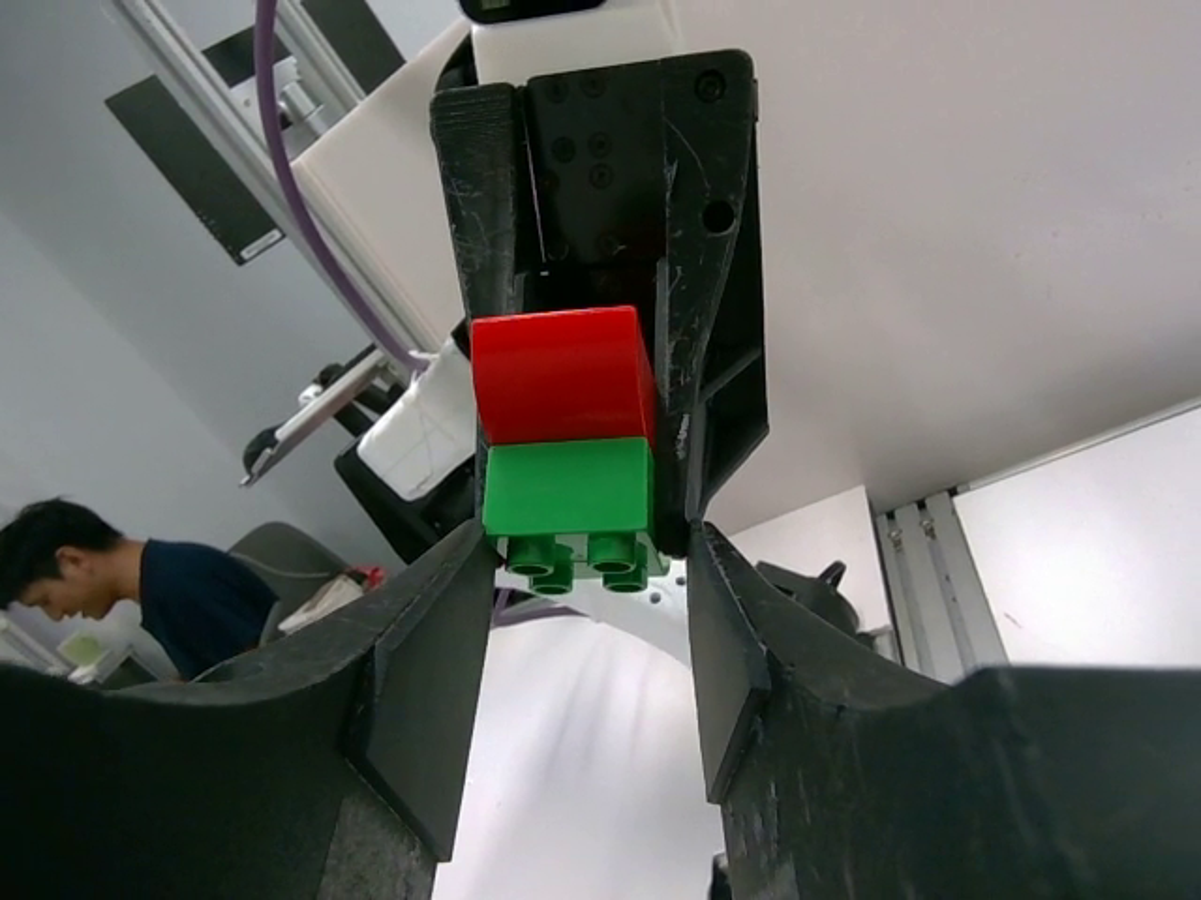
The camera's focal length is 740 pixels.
A grasp on the green lego @ (569, 510) requires a jaw opening of about 0.032 meters.
